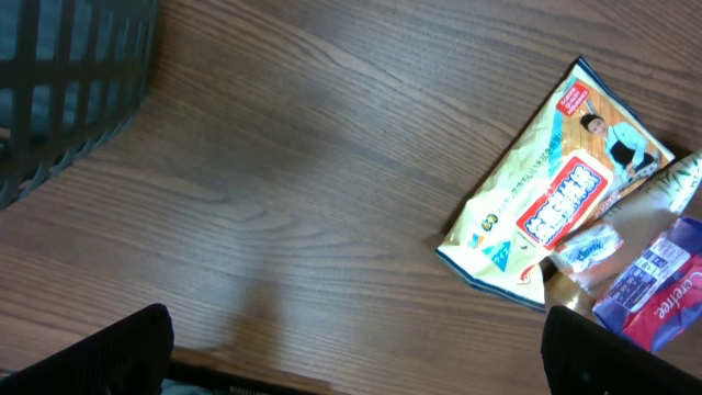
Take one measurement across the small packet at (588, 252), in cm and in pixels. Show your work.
Actual span ≈ 3.3 cm
Endpoints: (578, 233), (595, 264)
Span in pixels = √((595 - 578)² + (264 - 233)²) = 35 px
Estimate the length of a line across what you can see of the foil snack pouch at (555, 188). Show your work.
Actual span ≈ 22.6 cm
Endpoints: (473, 285), (626, 107)
Span in pixels = √((626 - 473)² + (285 - 107)²) = 235 px
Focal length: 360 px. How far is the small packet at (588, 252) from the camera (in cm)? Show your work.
Distance = focal length × actual span / span in pixels = 360 × 3.3 / 35 = 33.9 cm
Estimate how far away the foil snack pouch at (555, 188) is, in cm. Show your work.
Distance = focal length × actual span / span in pixels = 360 × 22.6 / 235 = 34.6 cm
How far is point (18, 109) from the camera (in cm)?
14.5
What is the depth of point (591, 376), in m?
0.07
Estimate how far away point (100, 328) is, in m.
0.37
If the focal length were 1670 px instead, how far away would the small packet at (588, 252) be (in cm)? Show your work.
Distance = focal length × actual span / span in pixels = 1670 × 3.3 / 35 = 157.5 cm
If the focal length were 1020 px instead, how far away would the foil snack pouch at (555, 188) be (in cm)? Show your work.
Distance = focal length × actual span / span in pixels = 1020 × 22.6 / 235 = 98.1 cm
